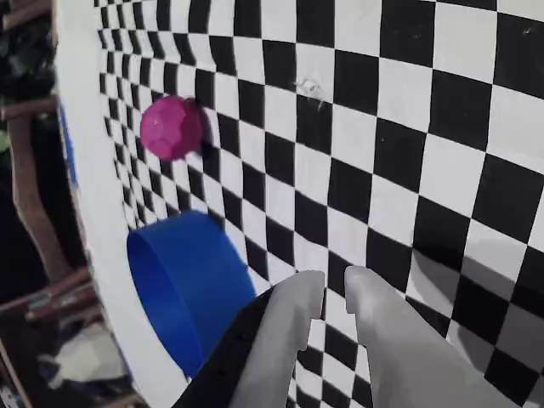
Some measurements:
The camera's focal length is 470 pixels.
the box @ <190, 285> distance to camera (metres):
0.229
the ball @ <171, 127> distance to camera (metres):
0.215
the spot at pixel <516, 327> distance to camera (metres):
0.127
